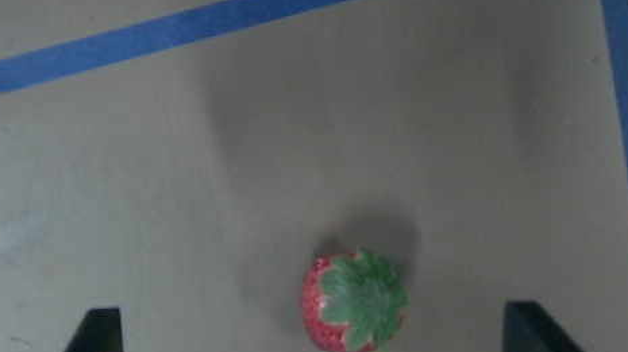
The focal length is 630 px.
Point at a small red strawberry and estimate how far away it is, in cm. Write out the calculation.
Location: (354, 294)
Edges: (303, 313), (403, 291)
Span in the image = √((403 - 303)² + (313 - 291)²) = 102 px
Physical span ≈ 3.1 cm
Depth = focal length · physical span / span in the image = 630 · 3.1 / 102 = 19.1 cm
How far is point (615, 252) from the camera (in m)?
0.218
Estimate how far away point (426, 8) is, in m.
0.199
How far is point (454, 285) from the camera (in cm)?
21.5
